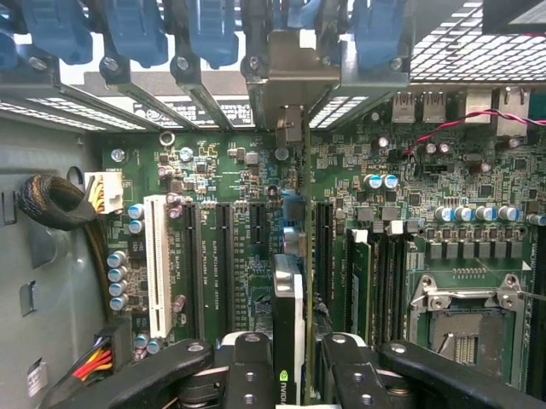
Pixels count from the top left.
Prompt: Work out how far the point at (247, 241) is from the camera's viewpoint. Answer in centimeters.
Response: It's 21.2 cm away.

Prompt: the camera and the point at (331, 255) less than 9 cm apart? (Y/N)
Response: N

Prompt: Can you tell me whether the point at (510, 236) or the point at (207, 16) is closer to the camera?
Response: The point at (207, 16), I think.

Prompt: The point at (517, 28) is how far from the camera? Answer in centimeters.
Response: Looks like 7.8 cm.

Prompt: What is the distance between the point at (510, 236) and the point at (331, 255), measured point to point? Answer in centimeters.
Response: I'd say 11.7 cm.

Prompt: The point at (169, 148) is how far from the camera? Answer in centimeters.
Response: Estimated at 20.5 cm.

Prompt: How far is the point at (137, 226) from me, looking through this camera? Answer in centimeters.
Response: Around 20.2 cm.

